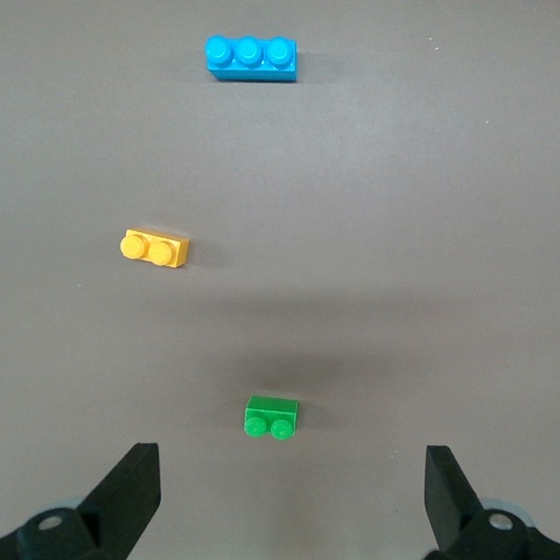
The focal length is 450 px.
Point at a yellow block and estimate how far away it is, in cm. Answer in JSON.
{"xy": [155, 249], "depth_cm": 50.9}
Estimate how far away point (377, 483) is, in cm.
62.0
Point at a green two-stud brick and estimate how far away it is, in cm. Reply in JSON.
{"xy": [271, 417], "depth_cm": 55.3}
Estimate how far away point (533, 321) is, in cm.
57.5
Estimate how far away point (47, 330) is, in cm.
57.4
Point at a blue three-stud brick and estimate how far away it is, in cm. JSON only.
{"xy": [251, 58], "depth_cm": 46.9}
